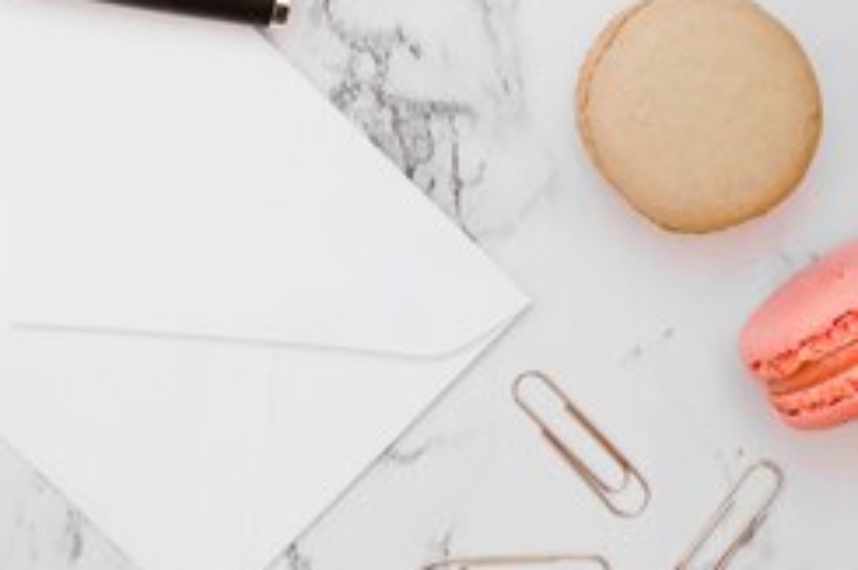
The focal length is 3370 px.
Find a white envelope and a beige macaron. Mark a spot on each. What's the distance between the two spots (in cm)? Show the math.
White envelope: at (113, 236), depth ~ 61.4 cm
Beige macaron: at (698, 110), depth ~ 59.4 cm
Offset in the image plane ~ 10.5 cm
Depth offset = 61.4 - 59.4 = 2.0 cm
Distance = sqrt(offset in the image plane**2 + depth offset**2) = sqrt(10.5**2 + 2.0**2) = 10.7 cm
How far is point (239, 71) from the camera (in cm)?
61.4
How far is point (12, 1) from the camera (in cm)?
61.3
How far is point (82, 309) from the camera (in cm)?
61.2
